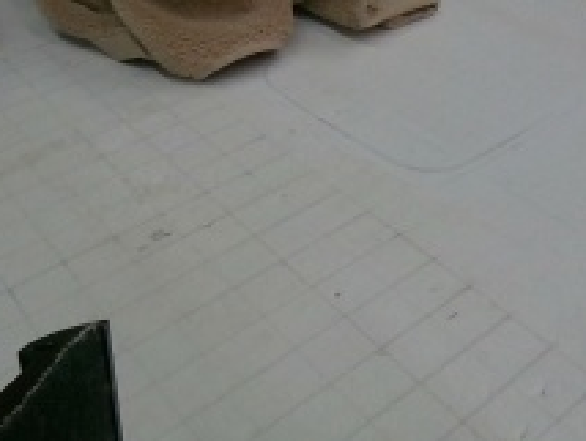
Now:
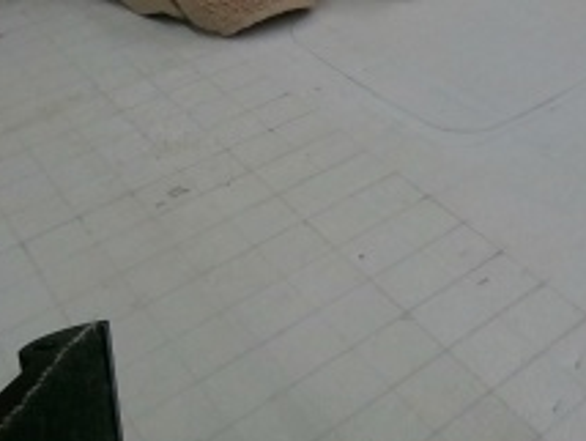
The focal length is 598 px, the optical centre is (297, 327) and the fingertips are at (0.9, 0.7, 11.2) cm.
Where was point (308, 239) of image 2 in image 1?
[285, 279]
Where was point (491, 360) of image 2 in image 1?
[462, 391]
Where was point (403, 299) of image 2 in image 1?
[378, 335]
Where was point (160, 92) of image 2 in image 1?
[140, 137]
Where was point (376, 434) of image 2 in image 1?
out of view
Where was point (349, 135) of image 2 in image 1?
[322, 176]
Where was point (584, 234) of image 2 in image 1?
[546, 267]
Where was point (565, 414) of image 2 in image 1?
out of view
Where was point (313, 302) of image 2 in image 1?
[292, 340]
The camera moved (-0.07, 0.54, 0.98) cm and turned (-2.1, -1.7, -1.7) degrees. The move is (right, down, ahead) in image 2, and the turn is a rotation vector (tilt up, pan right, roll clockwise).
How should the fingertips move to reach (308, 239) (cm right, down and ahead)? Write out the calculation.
Match in image 1: (285, 279)
Lens distortion: small
With the camera's turn undone = (285, 279) rotated by (2.1, 1.7, 1.7) degrees = (304, 257)
Disparity in y = 257 − 239 = 18 px
Pixels from centre = 257 − 327 = -70 px
Depth = (focal length × move down − pixels from centre × move ahead) ÷ disparity = (598 × 0.54 − (-70) × 0.98) ÷ 18 = (322.92 − (-68.6)) ÷ 18 = 391.52 ÷ 18 = 21.8 cm
Right of the camera = (x − centre x) × depth ÷ focal length = (308 − 297) × 21.8 ÷ 598 = 0.4 cm
Down from the camera = (y − centre y) × depth ÷ focal length = (239 − 327) × 21.8 ÷ 598 = -3.2 cm
From the fingertips = (right, down, depth) − fingertips = (0.4, -3.2, 21.8) − (0.9, 0.7, 11.2) = (-0.5, -3.9, 10.6) cm
Would closing now pinch that exact spot? no
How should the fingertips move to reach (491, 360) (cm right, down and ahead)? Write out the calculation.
Match in image 1: (462, 391)
Lens distortion: small
With the camera's turn undone = (462, 391) rotated by (2.1, 1.7, 1.7) degrees = (479, 375)
Disparity in y = 375 − 360 = 15 px
Pixels from centre = 375 − 327 = 48 px
Depth = (focal length × move down − pixels from centre × move ahead) ÷ disparity = (598 × 0.54 − 48 × 0.98) ÷ 15 = (322.92 − 47.04) ÷ 15 = 275.88 ÷ 15 = 18.4 cm
Right of the camera = (x − centre x) × depth ÷ focal length = (491 − 297) × 18.4 ÷ 598 = 6.0 cm
Down from the camera = (y − centre y) × depth ÷ focal length = (360 − 327) × 18.4 ÷ 598 = 1.0 cm
From the fingertips = (right, down, depth) − fingertips = (6.0, 1.0, 18.4) − (0.9, 0.7, 11.2) = (5.1, 0.3, 7.2) cm
Would closing now pinch that exact spot? no
